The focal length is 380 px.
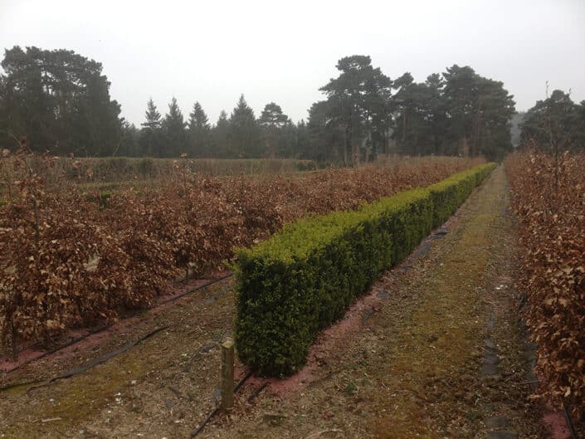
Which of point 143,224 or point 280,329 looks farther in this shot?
point 143,224

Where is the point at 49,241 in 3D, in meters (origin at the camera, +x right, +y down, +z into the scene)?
(-2.75, 0.25, 4.32)

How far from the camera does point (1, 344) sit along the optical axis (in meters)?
4.63

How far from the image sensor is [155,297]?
630 centimetres

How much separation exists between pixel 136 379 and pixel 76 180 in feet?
18.0

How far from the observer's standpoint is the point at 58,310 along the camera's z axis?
437 cm

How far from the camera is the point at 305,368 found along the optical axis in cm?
407

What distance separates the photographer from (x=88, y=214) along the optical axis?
20.4ft

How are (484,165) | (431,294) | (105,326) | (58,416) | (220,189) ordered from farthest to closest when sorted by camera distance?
(484,165) > (220,189) > (431,294) > (105,326) > (58,416)

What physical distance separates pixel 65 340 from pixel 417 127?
51989 millimetres

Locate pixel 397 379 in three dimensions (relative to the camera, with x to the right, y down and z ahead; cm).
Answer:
(105, 161, 384)

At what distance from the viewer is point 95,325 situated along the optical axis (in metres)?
5.26

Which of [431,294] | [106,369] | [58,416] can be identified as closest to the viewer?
[58,416]

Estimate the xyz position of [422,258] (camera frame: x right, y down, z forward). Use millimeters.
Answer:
(2929, 877, 8609)

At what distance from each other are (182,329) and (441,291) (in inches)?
162

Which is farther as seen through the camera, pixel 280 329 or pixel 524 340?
pixel 524 340

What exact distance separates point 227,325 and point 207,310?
0.73 meters

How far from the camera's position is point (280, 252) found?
154 inches

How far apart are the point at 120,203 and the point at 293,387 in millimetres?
4996

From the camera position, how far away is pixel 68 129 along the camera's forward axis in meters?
26.1

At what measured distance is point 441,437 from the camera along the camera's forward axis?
9.91ft

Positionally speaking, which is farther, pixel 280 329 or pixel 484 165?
pixel 484 165

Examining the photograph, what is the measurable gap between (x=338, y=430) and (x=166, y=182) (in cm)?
737
